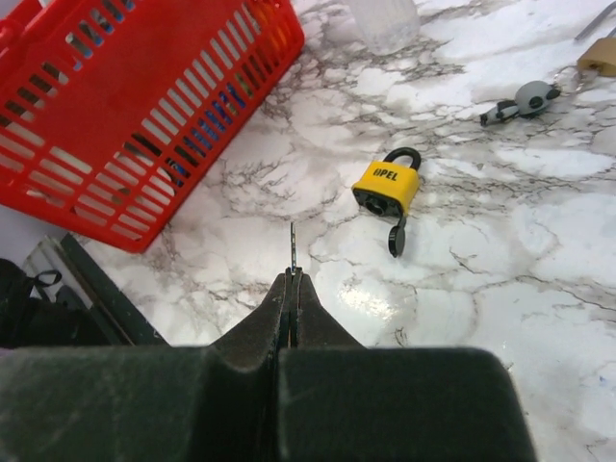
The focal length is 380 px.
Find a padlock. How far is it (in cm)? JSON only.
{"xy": [386, 190], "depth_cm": 30.3}
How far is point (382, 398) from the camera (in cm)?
3.1
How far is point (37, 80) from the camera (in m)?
0.34
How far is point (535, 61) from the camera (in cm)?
32.8
